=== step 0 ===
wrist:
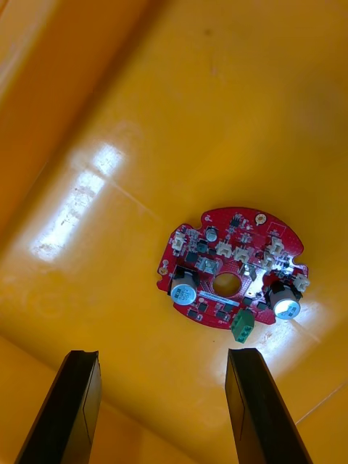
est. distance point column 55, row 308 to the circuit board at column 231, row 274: 0.129 meters
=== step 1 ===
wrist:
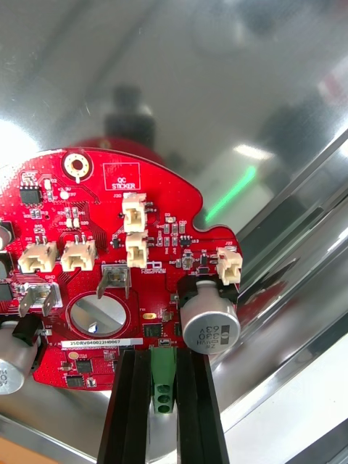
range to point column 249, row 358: 0.135 meters
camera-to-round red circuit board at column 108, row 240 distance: 0.094 meters
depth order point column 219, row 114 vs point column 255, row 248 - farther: point column 255, row 248
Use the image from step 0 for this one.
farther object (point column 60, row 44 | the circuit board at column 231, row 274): the circuit board at column 231, row 274
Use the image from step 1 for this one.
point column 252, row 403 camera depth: 0.128 meters
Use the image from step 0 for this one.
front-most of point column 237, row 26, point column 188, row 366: point column 237, row 26
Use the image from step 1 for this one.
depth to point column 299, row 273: 0.139 meters
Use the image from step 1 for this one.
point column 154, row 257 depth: 0.097 meters
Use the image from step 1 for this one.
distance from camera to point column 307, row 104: 0.116 meters
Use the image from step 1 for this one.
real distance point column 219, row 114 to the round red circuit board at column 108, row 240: 0.066 meters
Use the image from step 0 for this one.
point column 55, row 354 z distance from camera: 0.218 meters
